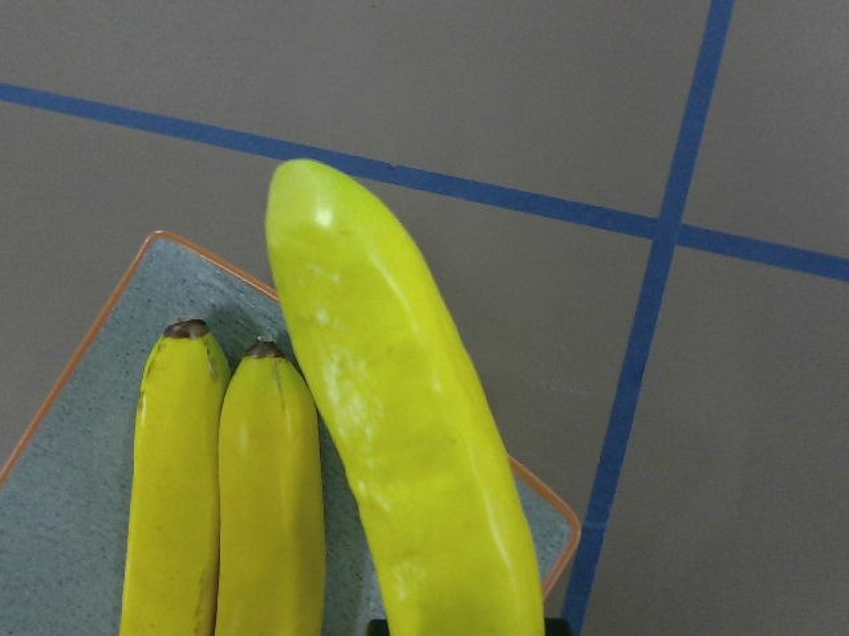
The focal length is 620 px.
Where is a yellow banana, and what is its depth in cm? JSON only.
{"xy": [173, 535], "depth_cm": 23.6}
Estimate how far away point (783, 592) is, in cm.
26.5
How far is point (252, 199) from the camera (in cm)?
31.9
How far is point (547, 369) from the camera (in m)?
0.288
